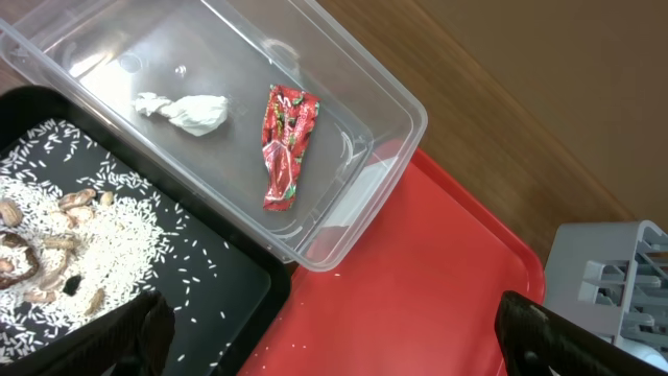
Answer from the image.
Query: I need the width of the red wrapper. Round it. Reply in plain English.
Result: It measures about 4 cm.
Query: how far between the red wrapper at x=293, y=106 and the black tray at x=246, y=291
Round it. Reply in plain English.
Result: ~20 cm
